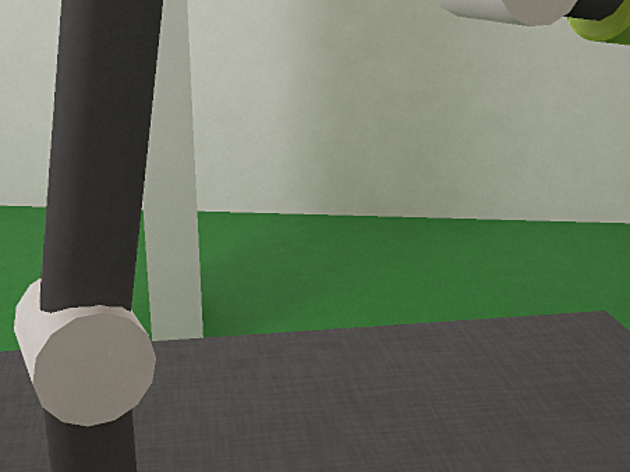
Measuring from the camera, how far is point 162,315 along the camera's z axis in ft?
6.984

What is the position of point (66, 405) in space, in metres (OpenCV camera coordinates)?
(-0.121, 0.082, 0.414)

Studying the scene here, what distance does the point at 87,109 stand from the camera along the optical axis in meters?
0.388

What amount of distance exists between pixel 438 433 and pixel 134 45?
15.35 inches

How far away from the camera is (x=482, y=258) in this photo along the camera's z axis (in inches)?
110.66

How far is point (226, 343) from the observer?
78.4 centimetres

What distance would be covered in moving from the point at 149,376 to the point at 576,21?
33.3 cm

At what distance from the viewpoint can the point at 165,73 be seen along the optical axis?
1.934 metres

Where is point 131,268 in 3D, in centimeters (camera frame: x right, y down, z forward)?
(-9.1, 1.6, 42.8)

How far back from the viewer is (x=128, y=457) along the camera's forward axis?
45.7cm

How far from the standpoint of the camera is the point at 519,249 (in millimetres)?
2882

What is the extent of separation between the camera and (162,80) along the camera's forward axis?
6.358ft

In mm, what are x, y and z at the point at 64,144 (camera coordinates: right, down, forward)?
(-116, -43, 395)

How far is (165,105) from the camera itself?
1958 mm
